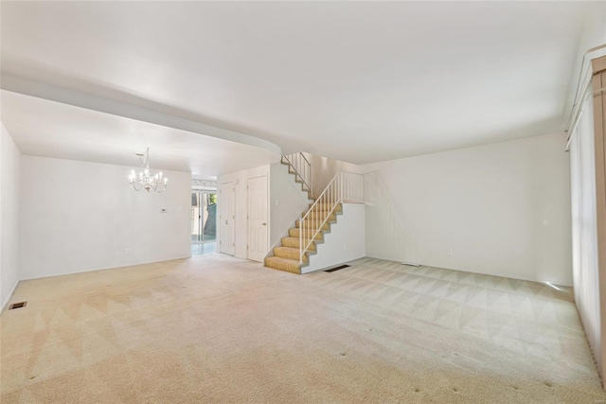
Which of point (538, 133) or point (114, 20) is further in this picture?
point (538, 133)

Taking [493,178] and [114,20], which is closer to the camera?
[114,20]

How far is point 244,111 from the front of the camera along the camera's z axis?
316cm

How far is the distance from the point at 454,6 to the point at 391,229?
533 centimetres

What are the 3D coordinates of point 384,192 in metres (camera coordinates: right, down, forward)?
(2.16, -0.25, 6.51)

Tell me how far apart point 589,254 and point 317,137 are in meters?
3.60

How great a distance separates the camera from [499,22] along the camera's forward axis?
169 cm

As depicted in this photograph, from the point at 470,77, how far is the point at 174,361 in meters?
3.80

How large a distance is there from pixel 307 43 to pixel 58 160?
609 centimetres

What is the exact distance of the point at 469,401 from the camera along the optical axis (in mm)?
1689

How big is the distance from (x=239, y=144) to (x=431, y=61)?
2.91 metres

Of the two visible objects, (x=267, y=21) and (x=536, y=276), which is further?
(x=536, y=276)

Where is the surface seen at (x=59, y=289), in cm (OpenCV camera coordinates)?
(-415, 148, 419)

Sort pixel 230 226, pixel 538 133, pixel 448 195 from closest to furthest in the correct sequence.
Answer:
pixel 538 133 → pixel 448 195 → pixel 230 226

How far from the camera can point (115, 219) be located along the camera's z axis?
5820mm

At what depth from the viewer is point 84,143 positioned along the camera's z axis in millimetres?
3926

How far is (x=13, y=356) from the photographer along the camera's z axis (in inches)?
88.2

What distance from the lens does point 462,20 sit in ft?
5.49

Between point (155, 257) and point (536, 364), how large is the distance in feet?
23.7

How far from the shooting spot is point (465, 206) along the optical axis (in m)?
5.18

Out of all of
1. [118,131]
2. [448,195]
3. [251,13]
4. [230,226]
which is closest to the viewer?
[251,13]

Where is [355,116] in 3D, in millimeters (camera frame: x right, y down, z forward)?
(729, -1183, 3420)

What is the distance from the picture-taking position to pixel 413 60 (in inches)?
83.0
